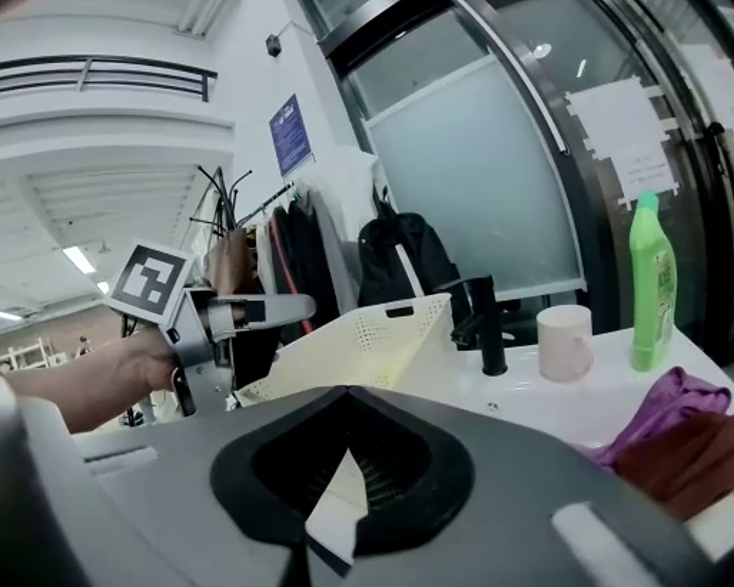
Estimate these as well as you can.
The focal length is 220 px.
How far is the spot at pixel [278, 135] located from the spot at pixel [289, 382]? [centimetres] Format: JSON
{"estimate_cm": 146.3}
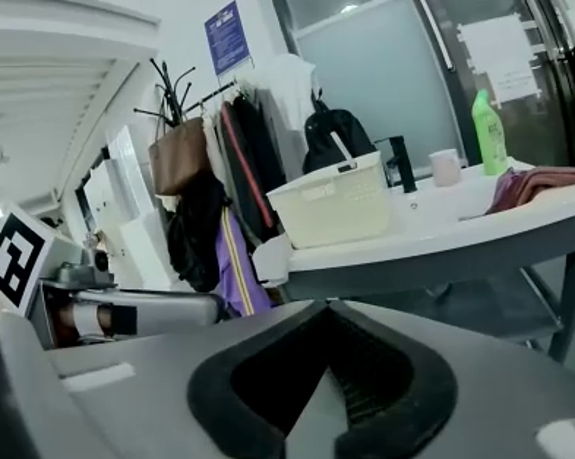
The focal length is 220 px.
How far is the spot at pixel [416, 145] located from the spot at pixel [356, 290]? [centimetres] Format: JSON
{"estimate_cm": 123.5}
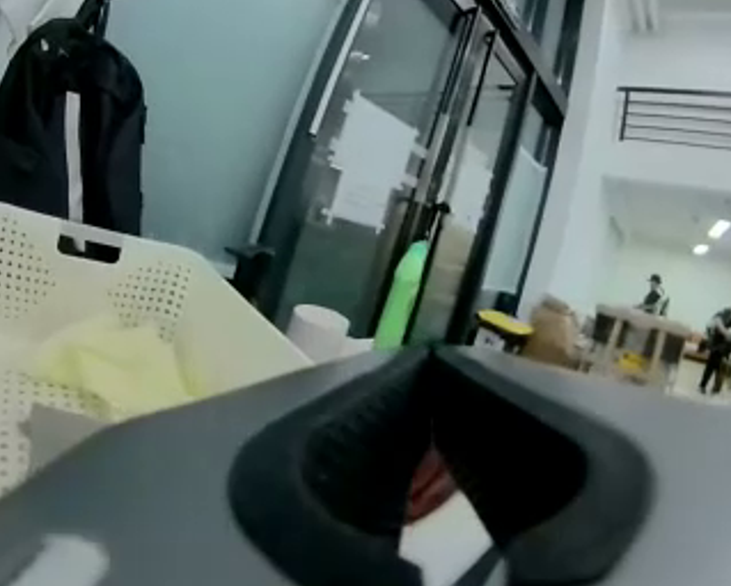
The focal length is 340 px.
How far is the spot at pixel [633, 193] located from the spot at pixel [690, 140]? [centimetres] Format: JSON
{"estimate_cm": 104.7}
